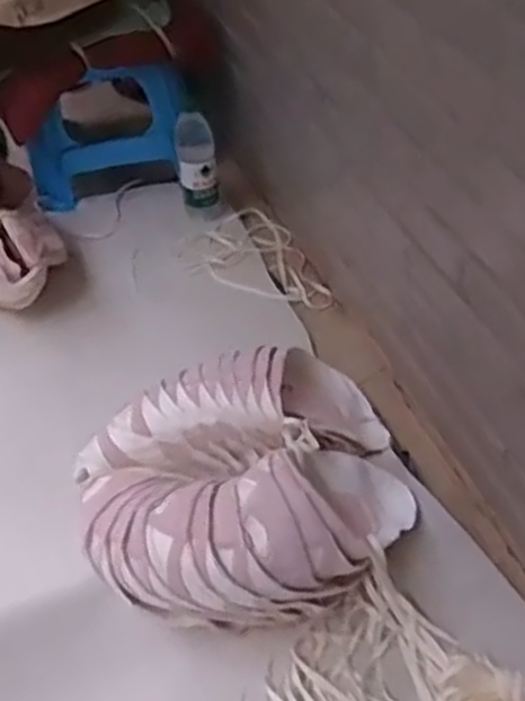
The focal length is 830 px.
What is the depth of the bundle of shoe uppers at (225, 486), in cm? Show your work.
Endpoints: (80, 499), (416, 501)
True size: about 39.9 cm
Apparent size = sqrt((416 - 80)^2 + (501 - 499)^2) = 336 px
Distance = focal length * true size / apparent size = 830 * 39.9 / 336 = 98.6 cm
